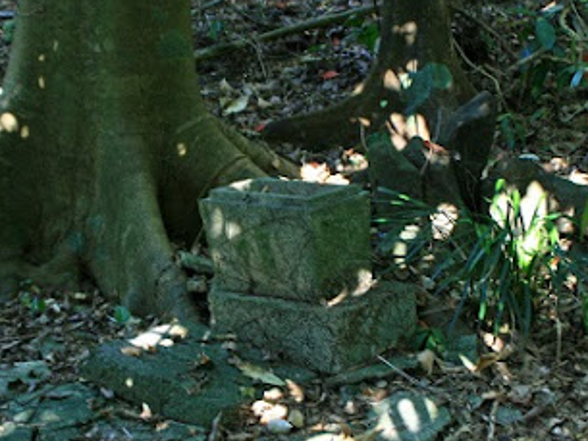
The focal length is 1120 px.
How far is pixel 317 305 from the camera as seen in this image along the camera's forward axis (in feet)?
14.7

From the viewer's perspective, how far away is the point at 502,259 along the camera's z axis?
4.68 meters

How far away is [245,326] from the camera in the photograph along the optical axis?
4.64 meters

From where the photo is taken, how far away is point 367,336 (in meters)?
4.53

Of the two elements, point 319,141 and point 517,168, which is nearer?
point 517,168

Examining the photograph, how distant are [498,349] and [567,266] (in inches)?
21.2

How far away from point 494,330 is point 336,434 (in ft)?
3.05

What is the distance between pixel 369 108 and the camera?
6265 mm

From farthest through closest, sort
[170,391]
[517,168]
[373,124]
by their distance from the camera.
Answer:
[373,124], [517,168], [170,391]

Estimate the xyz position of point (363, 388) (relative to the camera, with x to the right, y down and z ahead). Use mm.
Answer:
(274, 661, 4397)

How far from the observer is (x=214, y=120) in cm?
564

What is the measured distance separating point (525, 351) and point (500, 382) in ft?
0.80

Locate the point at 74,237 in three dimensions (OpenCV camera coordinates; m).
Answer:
(-1.06, 0.08, 5.43)

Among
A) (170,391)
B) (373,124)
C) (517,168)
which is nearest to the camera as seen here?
(170,391)

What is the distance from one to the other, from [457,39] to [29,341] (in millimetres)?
3485

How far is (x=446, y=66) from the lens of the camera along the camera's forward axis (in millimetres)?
6150

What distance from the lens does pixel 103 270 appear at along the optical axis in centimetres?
531

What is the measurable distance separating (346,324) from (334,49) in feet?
11.1

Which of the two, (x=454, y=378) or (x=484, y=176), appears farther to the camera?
(x=484, y=176)

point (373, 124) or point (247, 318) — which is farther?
point (373, 124)

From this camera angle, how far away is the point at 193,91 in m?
5.54

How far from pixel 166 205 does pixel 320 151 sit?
1159 mm

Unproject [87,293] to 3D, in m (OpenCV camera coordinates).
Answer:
(-0.98, 0.35, 5.34)
